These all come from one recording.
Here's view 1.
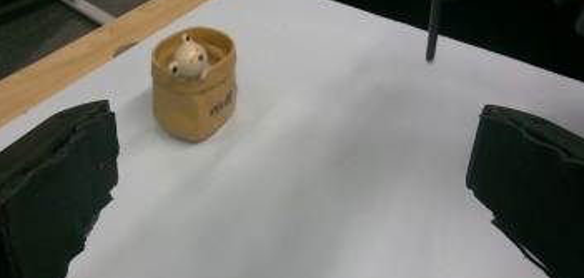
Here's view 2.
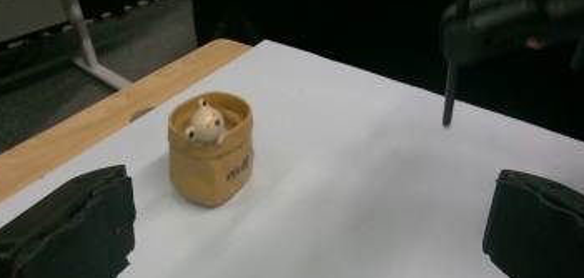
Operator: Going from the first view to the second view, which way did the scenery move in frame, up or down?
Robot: down
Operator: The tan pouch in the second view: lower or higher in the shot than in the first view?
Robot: lower
